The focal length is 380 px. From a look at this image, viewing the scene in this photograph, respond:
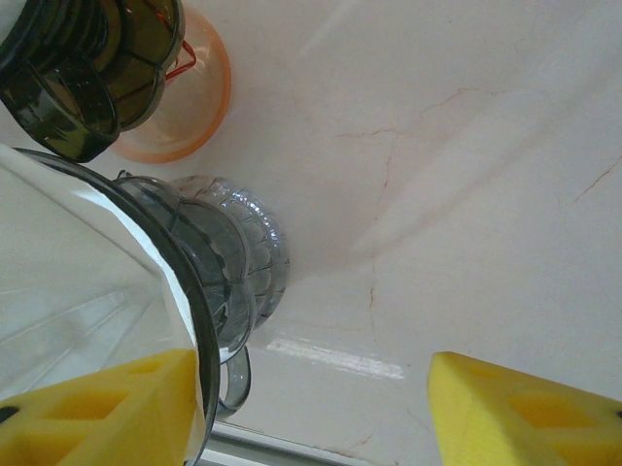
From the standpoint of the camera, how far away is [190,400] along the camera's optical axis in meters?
0.09

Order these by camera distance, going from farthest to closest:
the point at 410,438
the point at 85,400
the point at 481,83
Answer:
the point at 410,438 → the point at 481,83 → the point at 85,400

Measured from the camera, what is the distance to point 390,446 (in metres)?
0.27

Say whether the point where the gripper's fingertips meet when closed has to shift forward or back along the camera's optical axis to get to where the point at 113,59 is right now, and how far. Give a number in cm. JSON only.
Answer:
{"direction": "forward", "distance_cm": 7.1}

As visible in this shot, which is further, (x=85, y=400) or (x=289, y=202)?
(x=289, y=202)

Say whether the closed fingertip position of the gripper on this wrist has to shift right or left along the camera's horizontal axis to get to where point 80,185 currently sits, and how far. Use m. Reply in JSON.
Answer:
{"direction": "left", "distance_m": 0.053}

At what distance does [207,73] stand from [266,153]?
0.06 m

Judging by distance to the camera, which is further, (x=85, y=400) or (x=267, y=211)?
(x=267, y=211)

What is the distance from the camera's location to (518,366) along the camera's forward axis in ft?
0.84

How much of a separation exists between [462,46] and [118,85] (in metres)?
0.20

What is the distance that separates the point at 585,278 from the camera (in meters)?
0.25

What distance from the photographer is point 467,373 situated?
3.05 inches

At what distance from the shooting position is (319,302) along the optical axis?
26.2cm

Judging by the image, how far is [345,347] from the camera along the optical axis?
0.865 ft

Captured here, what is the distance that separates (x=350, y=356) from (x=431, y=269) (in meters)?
0.08

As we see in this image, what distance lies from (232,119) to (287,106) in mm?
38

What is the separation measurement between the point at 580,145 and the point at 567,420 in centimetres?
23.5

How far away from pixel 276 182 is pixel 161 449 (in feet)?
0.65

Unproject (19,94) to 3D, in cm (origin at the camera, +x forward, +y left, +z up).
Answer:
(10.4, 7.9, 3.8)

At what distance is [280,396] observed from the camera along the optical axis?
270mm

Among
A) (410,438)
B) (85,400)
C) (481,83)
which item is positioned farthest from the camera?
(410,438)

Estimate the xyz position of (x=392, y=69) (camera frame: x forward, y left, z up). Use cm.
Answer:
(24.5, -5.4, 10.6)

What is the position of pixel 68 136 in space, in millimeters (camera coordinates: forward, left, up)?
(111, 71, 28)

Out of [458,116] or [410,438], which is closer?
[458,116]

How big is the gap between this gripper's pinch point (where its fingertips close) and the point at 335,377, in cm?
18.5

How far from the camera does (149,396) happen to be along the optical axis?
0.223 feet

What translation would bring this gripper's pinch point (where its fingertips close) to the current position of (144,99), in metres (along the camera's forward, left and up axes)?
(0.074, 0.074, 0.093)
